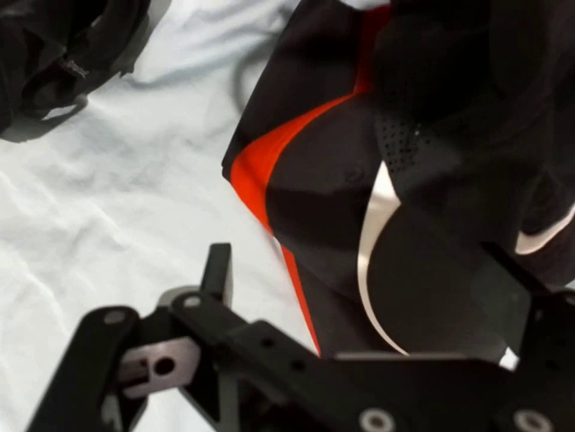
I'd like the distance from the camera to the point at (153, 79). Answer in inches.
11.2 inches
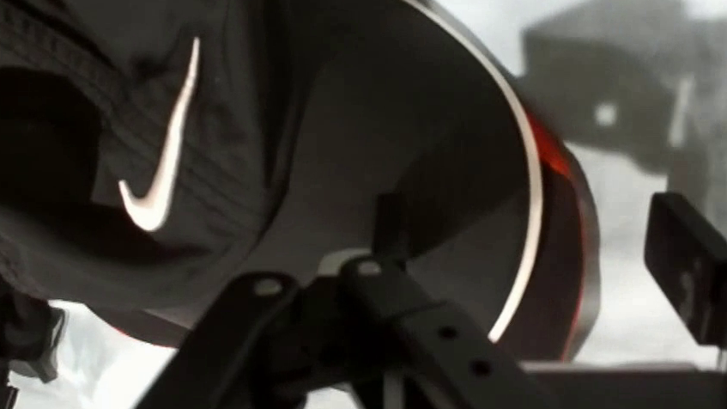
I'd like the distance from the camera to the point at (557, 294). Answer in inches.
7.0 inches
